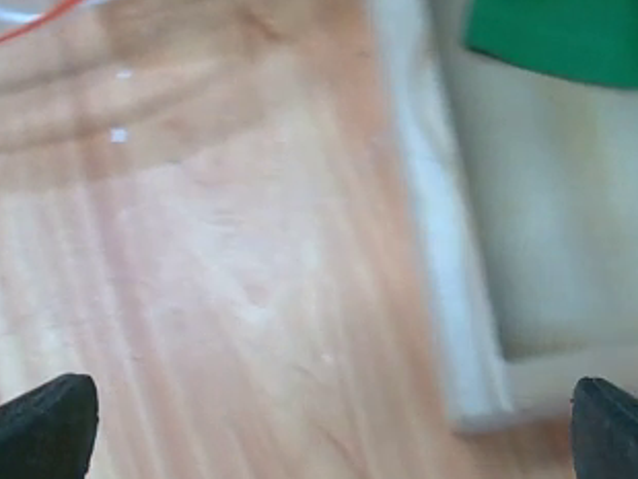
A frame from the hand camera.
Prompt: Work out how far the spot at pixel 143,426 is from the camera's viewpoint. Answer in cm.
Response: Approximately 29 centimetres.

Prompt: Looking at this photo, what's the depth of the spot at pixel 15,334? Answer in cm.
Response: It's 30 centimetres away.

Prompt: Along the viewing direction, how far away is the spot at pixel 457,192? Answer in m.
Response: Around 0.25 metres.

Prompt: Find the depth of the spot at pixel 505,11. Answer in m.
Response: Roughly 0.31 metres.

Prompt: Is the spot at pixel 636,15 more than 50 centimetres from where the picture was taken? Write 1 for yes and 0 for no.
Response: 0

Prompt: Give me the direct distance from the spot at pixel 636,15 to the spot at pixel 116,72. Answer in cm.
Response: roughly 20 centimetres

